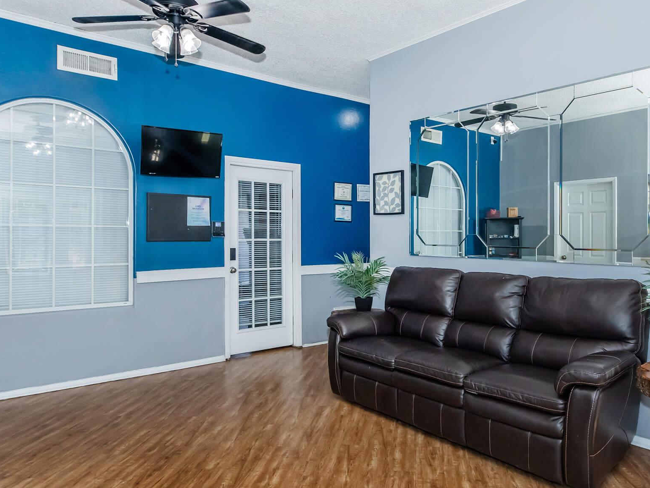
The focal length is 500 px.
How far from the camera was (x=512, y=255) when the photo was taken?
12.7 ft

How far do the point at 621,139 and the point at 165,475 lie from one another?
11.4 feet

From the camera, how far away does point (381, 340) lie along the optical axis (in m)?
3.83

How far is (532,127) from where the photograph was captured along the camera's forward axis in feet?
12.3

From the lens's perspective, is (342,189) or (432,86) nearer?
(432,86)

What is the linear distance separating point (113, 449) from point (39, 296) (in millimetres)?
1860

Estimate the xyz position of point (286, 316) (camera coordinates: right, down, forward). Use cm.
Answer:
(-46, 89, 605)

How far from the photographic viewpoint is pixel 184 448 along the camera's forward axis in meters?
3.13

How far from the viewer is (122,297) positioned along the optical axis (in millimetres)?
4778

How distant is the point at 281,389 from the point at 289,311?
69.4 inches

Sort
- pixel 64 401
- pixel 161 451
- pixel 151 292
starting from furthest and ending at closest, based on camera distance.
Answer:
pixel 151 292 → pixel 64 401 → pixel 161 451

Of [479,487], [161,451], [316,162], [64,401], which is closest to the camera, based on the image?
[479,487]

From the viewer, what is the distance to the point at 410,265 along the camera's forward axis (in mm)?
4713

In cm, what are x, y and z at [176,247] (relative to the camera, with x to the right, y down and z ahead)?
(-149, 5, 509)

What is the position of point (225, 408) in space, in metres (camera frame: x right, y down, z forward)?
(-0.78, 1.30, 3.88)

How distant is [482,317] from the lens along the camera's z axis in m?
3.55

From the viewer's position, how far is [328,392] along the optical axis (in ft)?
13.9

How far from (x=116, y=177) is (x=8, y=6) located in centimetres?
152

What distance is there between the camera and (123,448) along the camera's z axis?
3.14m

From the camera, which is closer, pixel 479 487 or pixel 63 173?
pixel 479 487

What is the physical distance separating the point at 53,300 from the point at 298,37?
3.19 m

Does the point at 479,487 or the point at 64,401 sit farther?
the point at 64,401

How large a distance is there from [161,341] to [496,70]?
3.90 m
